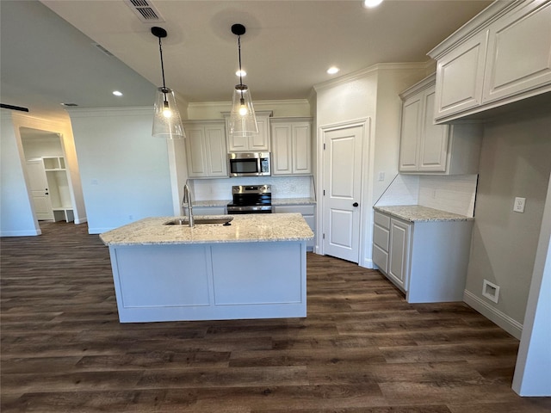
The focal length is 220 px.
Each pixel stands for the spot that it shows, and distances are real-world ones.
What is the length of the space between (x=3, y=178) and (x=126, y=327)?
5.83 m

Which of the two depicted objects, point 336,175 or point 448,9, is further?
point 336,175

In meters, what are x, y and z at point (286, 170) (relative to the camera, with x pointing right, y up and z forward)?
(0.20, 0.66, 4.14)

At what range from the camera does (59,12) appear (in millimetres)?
1737

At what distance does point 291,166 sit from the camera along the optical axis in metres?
4.12

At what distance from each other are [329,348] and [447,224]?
1690 mm

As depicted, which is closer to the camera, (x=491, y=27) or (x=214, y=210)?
(x=491, y=27)

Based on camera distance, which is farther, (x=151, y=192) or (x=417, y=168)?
(x=151, y=192)

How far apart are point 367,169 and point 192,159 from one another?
3012mm

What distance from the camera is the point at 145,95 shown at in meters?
4.11

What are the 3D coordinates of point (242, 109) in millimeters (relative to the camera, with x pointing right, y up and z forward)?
(-297, 868, 2012)

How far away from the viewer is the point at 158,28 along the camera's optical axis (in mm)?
1965

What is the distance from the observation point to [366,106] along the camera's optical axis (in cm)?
298

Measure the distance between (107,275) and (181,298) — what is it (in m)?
1.83

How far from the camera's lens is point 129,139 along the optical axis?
16.3 ft

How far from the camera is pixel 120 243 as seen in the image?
184 centimetres

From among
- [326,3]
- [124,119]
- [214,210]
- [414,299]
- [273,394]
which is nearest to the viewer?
[273,394]

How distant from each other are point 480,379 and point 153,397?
2180 mm

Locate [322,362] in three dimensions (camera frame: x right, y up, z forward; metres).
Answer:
(0.35, -1.17, 1.68)

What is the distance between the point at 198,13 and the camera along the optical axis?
1.79 m

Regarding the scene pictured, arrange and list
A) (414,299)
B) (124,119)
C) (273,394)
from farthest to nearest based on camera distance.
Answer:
(124,119) → (414,299) → (273,394)

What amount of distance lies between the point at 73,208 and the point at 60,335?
5875mm

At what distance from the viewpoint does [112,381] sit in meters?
1.56
